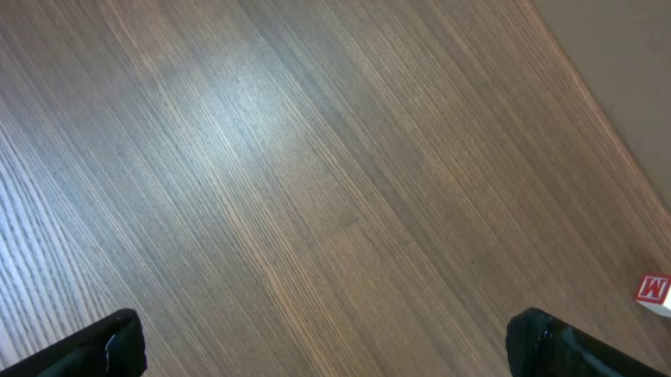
- Is the separation between the spot at (622, 257) and the camera under 0.7 metres?
- yes
- Give the depth of the spot at (622, 331) relative to the camera. (Unit: m) Reply in plain English.
- 0.371 metres.
- Does the spot at (471, 110) lie beyond 0.3 metres of the camera?
- yes
- How long would a straight line from the spot at (622, 331) to the spot at (393, 54) be in m? Reply in plain English.
- About 0.352 metres apart.
- Is the separation between the spot at (393, 54) and the camera under 0.2 metres?
- no
- Could you estimate how far the spot at (251, 94) is from the camera in m? Reply in plain English.
- That's 0.361 metres.
- Need depth of the spot at (409, 286) from the camera. (Unit: m) Reply in plain English.
- About 0.352 metres from the camera.
- Distance of the spot at (471, 110) relative to the spot at (409, 286) in m? Reply in plain English.
- It's about 0.184 metres.
